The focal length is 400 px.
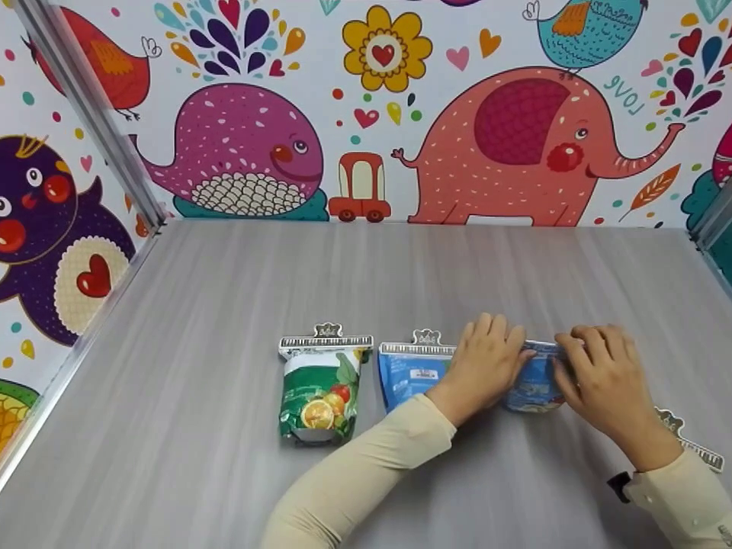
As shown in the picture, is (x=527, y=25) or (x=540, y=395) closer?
(x=540, y=395)

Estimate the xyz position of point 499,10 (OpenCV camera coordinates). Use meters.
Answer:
(0.200, -0.391, 0.575)

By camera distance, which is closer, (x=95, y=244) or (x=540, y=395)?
(x=540, y=395)

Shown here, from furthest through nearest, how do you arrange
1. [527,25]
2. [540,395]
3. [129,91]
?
[129,91] > [527,25] > [540,395]

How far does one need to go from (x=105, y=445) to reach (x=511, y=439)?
0.56 meters

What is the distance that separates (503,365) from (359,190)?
0.50m

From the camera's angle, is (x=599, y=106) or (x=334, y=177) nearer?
(x=599, y=106)

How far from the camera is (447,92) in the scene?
2.196 feet

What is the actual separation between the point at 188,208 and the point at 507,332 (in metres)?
0.75

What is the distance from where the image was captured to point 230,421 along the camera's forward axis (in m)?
0.59

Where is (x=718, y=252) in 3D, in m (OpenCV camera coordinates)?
(0.736, -0.046, 0.795)

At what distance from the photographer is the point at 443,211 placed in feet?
2.80

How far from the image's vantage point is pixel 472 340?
48.6 cm

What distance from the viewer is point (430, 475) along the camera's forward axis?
52.6cm

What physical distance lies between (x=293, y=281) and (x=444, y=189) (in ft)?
1.17

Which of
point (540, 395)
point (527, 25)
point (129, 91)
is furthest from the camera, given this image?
point (129, 91)

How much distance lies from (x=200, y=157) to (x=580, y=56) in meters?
0.71

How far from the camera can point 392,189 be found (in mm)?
830

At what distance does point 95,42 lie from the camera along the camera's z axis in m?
0.67

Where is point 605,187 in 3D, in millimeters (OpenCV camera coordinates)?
(482, -173, 774)

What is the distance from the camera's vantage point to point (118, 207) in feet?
2.77

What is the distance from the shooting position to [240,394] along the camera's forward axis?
616 mm

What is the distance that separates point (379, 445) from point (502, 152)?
57.4 centimetres
